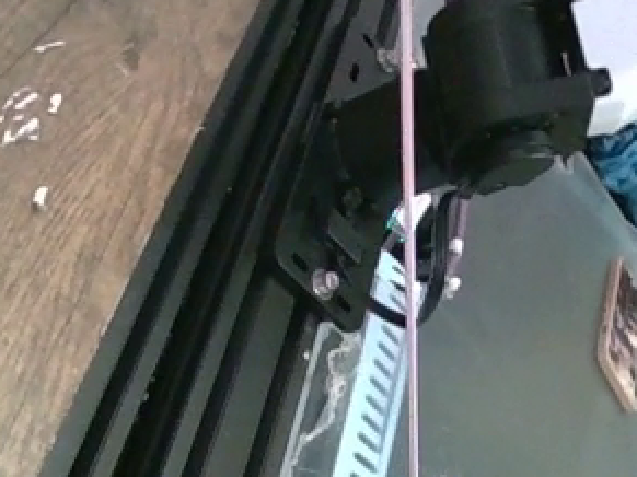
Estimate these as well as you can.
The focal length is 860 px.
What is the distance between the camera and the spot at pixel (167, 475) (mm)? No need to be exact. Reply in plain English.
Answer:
The camera is 332mm from the spot at pixel (167, 475).
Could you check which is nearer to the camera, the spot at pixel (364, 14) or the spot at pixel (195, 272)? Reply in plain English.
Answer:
The spot at pixel (195, 272), by the look of it.
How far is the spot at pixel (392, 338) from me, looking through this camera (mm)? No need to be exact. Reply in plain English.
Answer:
Roughly 472mm from the viewpoint.
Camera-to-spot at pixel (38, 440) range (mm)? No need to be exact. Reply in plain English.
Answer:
About 300mm.
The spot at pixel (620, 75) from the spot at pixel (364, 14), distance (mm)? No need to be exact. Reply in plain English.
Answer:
Estimated: 225mm.
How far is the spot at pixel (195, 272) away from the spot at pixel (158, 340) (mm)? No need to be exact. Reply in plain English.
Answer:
Just about 41mm.
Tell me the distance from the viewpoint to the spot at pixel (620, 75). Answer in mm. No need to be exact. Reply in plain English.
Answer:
About 370mm.
